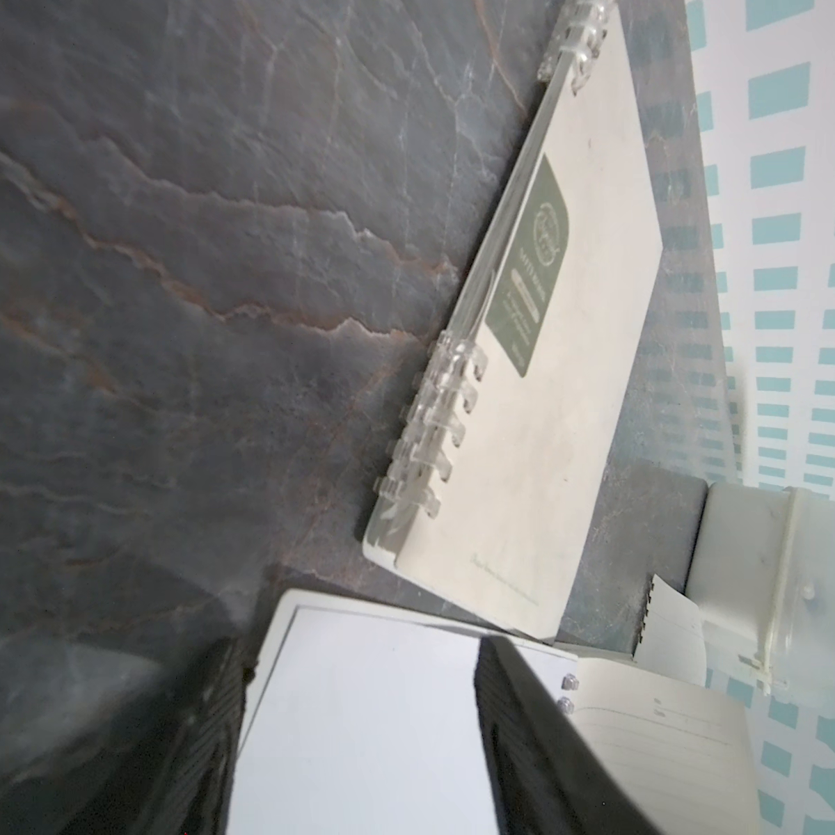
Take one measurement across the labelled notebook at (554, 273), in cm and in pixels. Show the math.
True size ≈ 22.2 cm
Endpoints: (454, 602), (625, 43)
Size in the image = √((625 − 454)² + (602 − 43)²) = 585 px
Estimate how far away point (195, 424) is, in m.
0.086
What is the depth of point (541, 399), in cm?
17.1
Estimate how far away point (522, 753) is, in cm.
7.2
